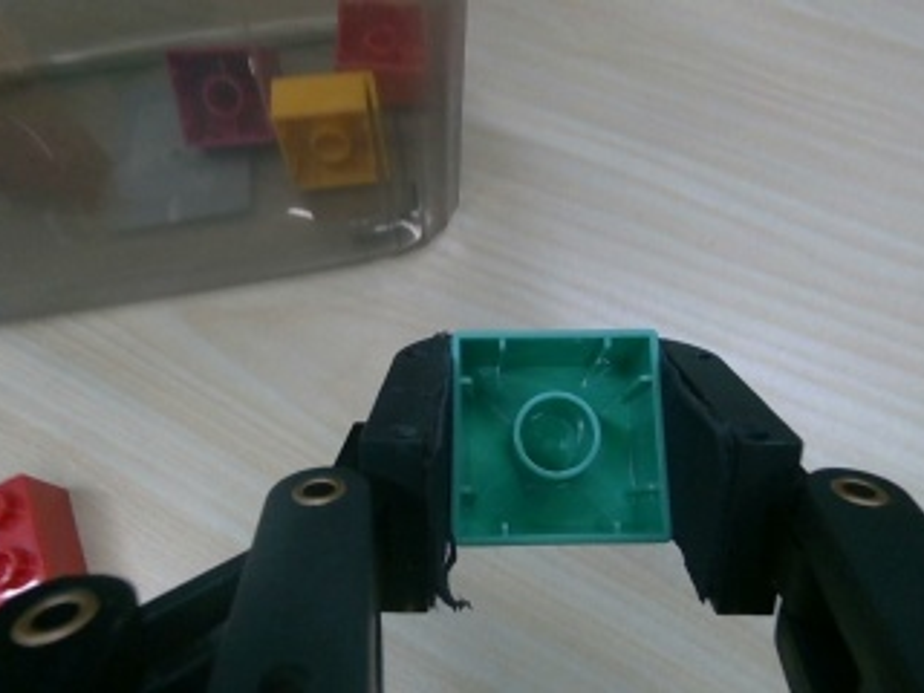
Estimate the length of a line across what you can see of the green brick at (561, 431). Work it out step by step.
Actual size ≈ 3.0 cm
Edge pixels: (561, 333), (561, 541)
Apparent size = 541 - 333 = 208 px
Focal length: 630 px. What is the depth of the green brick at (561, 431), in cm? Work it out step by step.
Depth = focal length * actual size / apparent size = 630 * 3.0 / 208 = 9.1 cm
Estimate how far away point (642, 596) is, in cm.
17.0
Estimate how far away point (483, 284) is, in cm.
21.3
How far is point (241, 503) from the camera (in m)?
0.18
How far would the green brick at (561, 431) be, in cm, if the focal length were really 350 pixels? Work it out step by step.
Depth = focal length * actual size / apparent size = 350 * 3.0 / 208 = 5.0 cm
